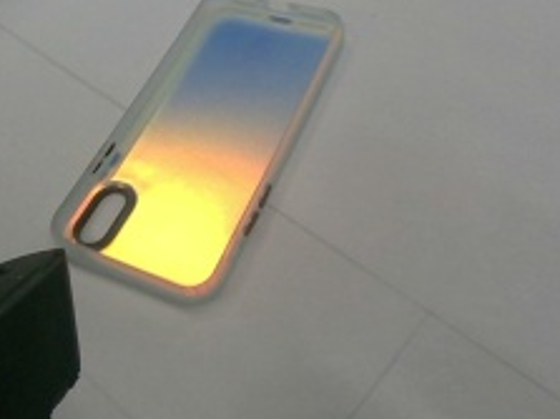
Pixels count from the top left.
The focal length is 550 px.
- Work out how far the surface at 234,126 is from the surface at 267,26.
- 61 mm
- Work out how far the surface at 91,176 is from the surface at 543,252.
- 184 mm
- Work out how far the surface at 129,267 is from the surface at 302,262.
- 68 mm
